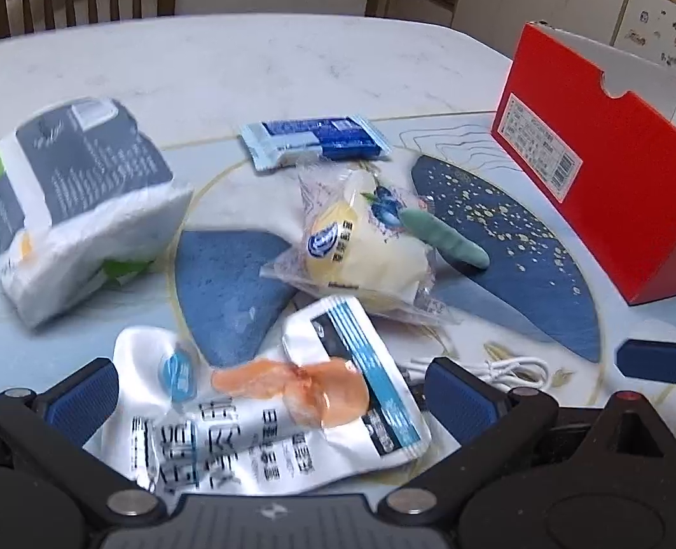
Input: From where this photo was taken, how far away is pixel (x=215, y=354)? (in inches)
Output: Approximately 7.5 in
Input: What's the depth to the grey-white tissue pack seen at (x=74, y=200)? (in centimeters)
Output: Approximately 17.7 cm
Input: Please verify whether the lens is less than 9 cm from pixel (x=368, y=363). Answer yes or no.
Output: No
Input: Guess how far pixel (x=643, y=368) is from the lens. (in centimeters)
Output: Approximately 18.4 cm
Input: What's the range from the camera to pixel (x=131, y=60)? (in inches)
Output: Approximately 15.1 in
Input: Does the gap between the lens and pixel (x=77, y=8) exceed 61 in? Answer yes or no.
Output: No
